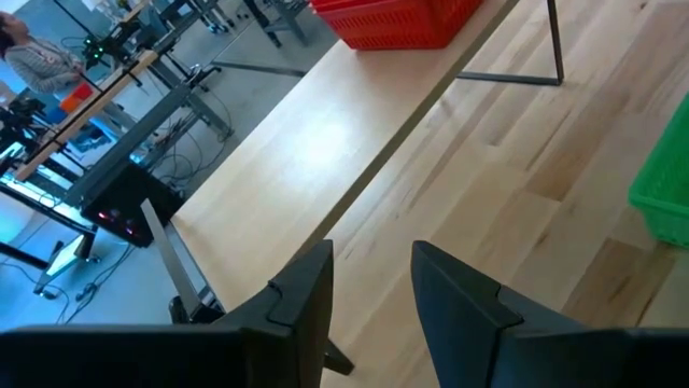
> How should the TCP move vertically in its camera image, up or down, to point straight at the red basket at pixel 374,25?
up
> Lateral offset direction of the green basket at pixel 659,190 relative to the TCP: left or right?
right
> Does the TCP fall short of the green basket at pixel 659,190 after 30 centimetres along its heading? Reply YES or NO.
NO
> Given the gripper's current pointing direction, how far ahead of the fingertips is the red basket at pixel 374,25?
~27.0 centimetres
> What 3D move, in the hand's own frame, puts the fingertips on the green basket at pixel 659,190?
right 21.3 centimetres, down 2.5 centimetres and forward 13.8 centimetres
